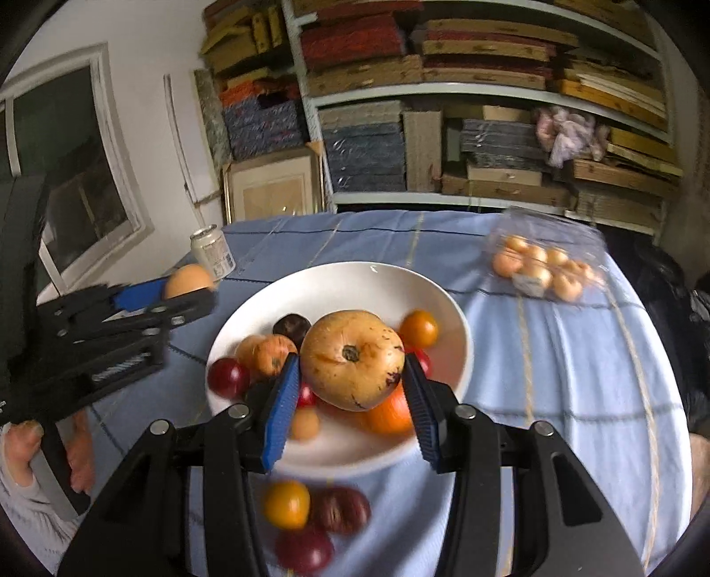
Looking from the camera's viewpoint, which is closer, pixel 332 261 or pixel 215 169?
pixel 332 261

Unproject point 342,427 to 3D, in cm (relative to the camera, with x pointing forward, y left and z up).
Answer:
(20.5, 0.7, -11.1)

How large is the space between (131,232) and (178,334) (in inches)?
47.17

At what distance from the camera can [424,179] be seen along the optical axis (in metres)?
1.18

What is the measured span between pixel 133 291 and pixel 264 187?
131.7 centimetres

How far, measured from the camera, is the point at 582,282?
256 millimetres

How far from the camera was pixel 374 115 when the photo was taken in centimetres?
105.1

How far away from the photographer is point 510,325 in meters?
0.26

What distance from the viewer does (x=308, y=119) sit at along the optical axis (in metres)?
1.14

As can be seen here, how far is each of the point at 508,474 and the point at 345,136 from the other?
134.4 centimetres

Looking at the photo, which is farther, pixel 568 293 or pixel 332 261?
pixel 332 261

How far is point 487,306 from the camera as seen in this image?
0.29m

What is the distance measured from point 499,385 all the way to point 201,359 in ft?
1.10

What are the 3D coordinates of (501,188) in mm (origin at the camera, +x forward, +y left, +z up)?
(1007, -662, 458)

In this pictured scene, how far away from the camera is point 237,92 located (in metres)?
1.18

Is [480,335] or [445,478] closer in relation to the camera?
[445,478]

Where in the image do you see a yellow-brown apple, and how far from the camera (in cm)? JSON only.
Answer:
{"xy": [353, 360], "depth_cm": 10.3}

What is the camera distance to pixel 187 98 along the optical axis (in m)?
1.03

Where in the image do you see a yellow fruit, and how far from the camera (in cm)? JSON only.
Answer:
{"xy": [286, 504], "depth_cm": 13.6}

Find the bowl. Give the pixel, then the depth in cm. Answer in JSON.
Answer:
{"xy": [355, 284], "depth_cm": 33.7}
